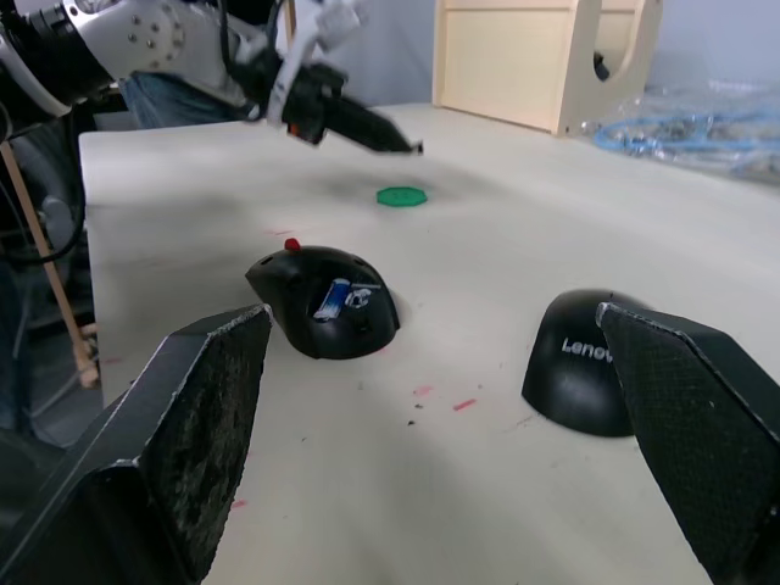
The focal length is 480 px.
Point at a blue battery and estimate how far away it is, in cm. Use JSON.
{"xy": [339, 289], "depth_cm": 24.9}
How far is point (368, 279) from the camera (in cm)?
25.8
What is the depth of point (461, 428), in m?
0.196
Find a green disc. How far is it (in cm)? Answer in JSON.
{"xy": [394, 195], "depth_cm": 43.5}
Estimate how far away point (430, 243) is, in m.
0.354
